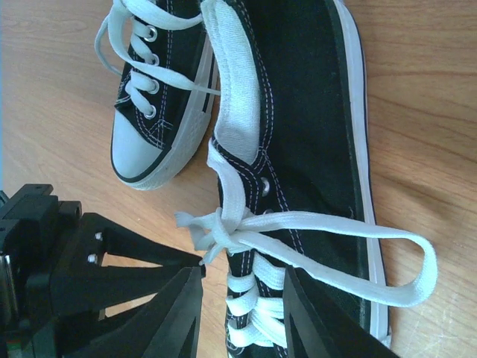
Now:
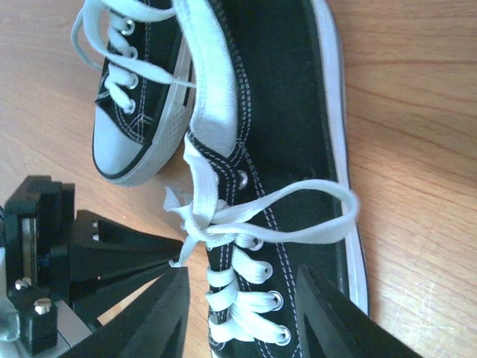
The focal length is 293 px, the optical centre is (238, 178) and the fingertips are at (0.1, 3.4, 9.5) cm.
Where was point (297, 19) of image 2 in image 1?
[323, 31]
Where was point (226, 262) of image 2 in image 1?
[247, 267]
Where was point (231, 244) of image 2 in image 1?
[253, 250]
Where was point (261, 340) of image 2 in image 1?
[281, 346]
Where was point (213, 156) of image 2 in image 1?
[237, 164]
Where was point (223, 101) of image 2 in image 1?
[246, 110]
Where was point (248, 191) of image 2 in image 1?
[270, 198]
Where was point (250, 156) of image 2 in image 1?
[271, 164]
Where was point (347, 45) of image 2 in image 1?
[370, 55]
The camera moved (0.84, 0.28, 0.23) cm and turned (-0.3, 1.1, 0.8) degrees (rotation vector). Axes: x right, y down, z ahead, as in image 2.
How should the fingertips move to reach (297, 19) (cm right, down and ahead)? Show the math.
Same point in image 1: (323, 31)
Lens distortion: small
Without the rotation = (323, 31) rotated by (0.3, -1.1, -0.8) degrees = (315, 29)
Disparity in x = 315 - 297 = 18 px
Pixels from centre = 315 - 238 = 77 px
Depth = (focal length · move right - pixels from centre · move ahead) / disparity = (293 · 0.84 - 77 · 0.23) / 18 = (246.12 - 17.71) / 18 = 228.41 / 18 = 12.7 cm
Right of the camera = (x - centre x) · depth / focal length = (297 - 238) · 12.7 / 293 = 2.6 cm
Down from the camera = (y - centre y) · depth / focal length = (19 - 178) · 12.7 / 293 = -6.9 cm
From the fingertips = (right, down, depth) - fingertips = (2.6, -6.9, 12.7) - (0.1, 3.4, 9.5) = (2.5, -10.3, 3.2) cm
Would closing now pinch that exact spot? no
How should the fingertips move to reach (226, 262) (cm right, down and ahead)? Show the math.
Same point in image 1: (247, 267)
Lens distortion: small
Without the rotation = (247, 267) rotated by (0.3, -1.1, -0.8) degrees = (243, 265)
Disparity in x = 243 - 226 = 17 px
Pixels from centre = 243 - 238 = 5 px
Depth = (focal length · move right - pixels from centre · move ahead) / disparity = (293 · 0.84 - 5 · 0.23) / 17 = (246.12 - 1.15) / 17 = 244.97 / 17 = 14.4 cm
Right of the camera = (x - centre x) · depth / focal length = (226 - 238) · 14.4 / 293 = -0.6 cm
Down from the camera = (y - centre y) · depth / focal length = (262 - 178) · 14.4 / 293 = 4.1 cm
From the fingertips = (right, down, depth) - fingertips = (-0.6, 4.1, 14.4) - (0.1, 3.4, 9.5) = (-0.7, 0.7, 4.9) cm
Would closing now pinch that exact spot? no
